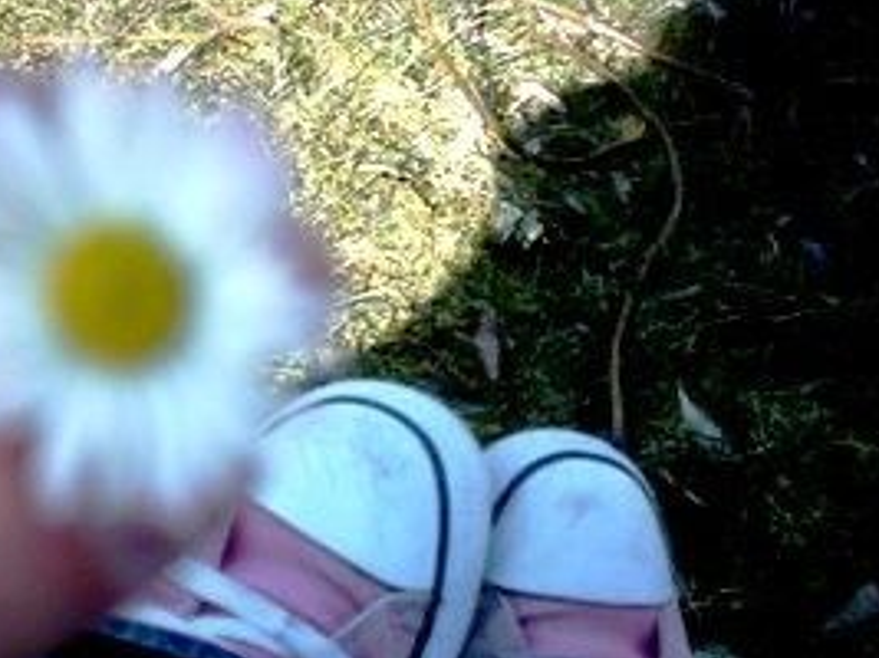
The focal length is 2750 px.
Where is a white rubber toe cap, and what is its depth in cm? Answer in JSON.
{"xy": [574, 521], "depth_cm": 110.6}
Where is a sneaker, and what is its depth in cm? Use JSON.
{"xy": [344, 564], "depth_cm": 110.5}
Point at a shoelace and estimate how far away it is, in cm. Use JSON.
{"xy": [258, 626], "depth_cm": 107.8}
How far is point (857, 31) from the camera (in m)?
1.177
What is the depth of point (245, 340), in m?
0.628
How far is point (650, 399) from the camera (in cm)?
114.8
